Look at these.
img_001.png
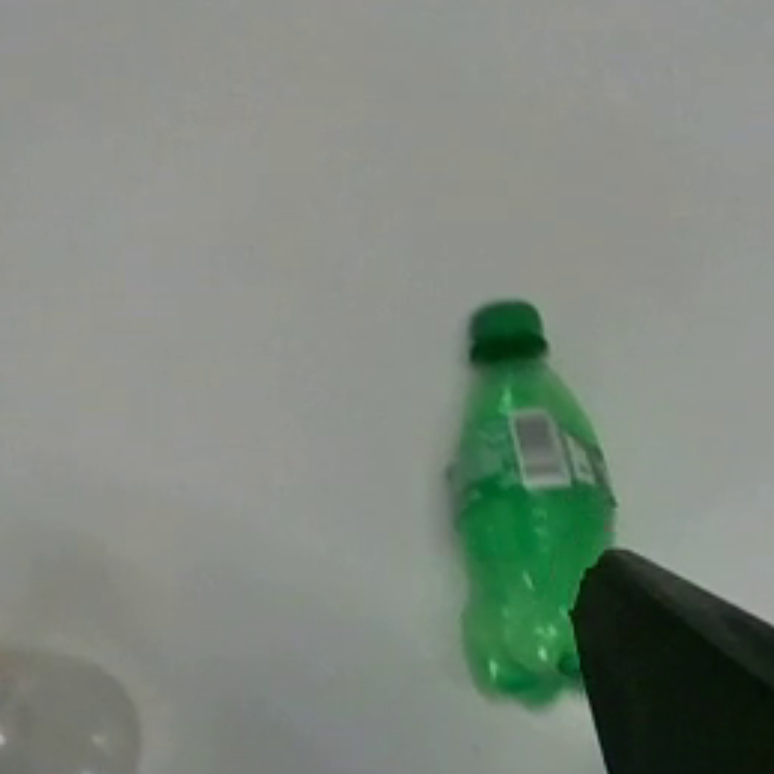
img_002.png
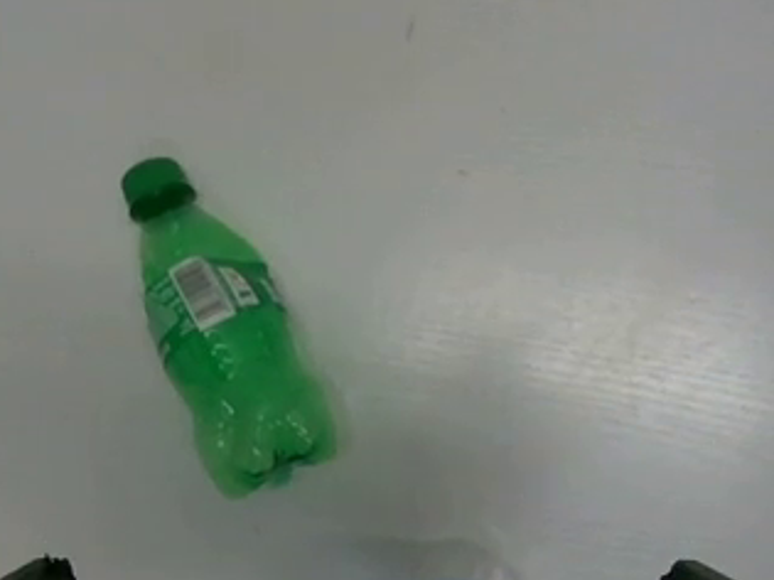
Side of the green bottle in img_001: right.
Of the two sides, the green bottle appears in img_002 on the left.
